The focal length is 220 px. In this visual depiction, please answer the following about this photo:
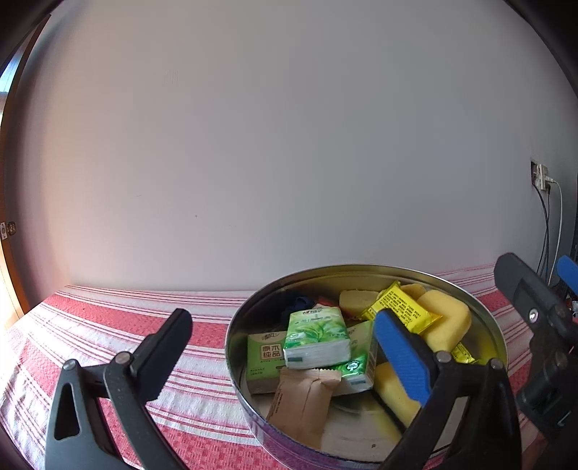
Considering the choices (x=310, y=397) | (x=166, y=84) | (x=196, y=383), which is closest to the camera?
(x=310, y=397)

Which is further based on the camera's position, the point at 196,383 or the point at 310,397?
the point at 196,383

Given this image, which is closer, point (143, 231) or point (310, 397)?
point (310, 397)

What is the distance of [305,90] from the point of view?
0.924 feet

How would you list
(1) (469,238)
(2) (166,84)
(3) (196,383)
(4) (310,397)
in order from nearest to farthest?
(4) (310,397)
(3) (196,383)
(2) (166,84)
(1) (469,238)

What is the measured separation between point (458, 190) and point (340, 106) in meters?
0.28

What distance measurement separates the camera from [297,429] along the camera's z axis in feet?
0.35

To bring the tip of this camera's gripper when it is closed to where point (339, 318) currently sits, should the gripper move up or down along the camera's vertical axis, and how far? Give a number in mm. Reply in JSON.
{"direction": "down", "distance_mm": 23}

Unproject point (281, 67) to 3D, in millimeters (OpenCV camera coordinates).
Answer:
(-3, -283, 268)

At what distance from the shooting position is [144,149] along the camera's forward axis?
30.9 cm

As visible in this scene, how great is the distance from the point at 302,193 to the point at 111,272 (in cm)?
42.7

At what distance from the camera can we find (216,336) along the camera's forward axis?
0.25 m

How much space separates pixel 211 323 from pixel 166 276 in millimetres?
162

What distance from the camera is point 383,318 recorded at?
0.324ft

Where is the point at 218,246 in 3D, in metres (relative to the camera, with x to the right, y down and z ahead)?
(-0.106, 0.000, 0.357)

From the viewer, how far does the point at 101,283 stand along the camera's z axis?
0.38 m

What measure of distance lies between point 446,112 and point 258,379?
0.50 metres

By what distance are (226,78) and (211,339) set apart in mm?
385

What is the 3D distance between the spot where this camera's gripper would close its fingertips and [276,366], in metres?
0.07

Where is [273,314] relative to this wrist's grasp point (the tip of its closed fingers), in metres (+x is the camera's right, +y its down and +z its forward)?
(-0.010, 0.040, 0.106)

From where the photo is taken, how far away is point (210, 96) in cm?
28.5

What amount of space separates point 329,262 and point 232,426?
11.19 inches

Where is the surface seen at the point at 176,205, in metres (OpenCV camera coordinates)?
(-0.178, -0.068, 0.338)

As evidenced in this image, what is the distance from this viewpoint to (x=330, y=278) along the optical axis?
0.913 feet

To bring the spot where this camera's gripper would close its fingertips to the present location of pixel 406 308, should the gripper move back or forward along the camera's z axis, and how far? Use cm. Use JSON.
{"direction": "forward", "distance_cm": 5.7}

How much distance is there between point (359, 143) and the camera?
1.003 feet
